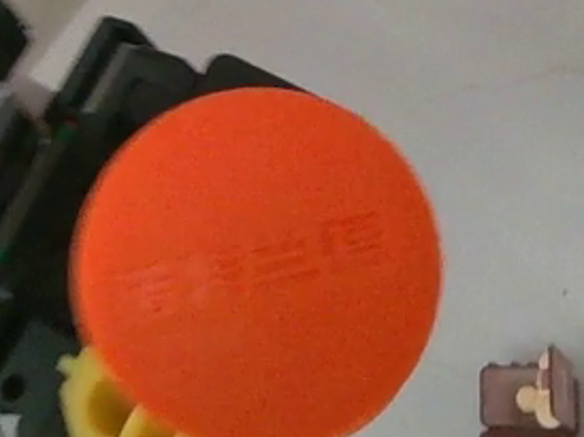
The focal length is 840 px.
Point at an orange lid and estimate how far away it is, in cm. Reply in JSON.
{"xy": [256, 259], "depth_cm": 11.2}
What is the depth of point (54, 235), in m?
0.20
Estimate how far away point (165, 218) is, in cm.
11.3
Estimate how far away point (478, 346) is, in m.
0.40
